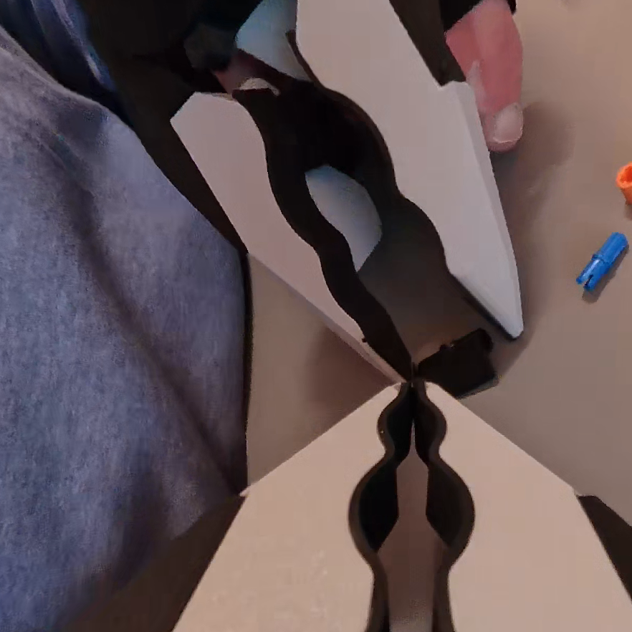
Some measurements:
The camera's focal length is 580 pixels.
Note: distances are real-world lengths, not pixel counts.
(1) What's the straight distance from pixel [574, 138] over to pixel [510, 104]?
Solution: Roughly 2.2 centimetres
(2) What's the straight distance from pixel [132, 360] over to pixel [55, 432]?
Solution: Roughly 3.7 centimetres
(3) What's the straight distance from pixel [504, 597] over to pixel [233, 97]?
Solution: Roughly 14.9 centimetres
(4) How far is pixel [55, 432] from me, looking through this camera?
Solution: Roughly 21.1 centimetres
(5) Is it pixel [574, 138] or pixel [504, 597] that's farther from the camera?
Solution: Pixel [574, 138]
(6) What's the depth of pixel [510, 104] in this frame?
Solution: Roughly 18.1 centimetres
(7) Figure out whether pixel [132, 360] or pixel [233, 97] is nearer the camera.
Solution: Pixel [233, 97]
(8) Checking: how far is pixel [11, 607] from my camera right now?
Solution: Roughly 18.7 centimetres
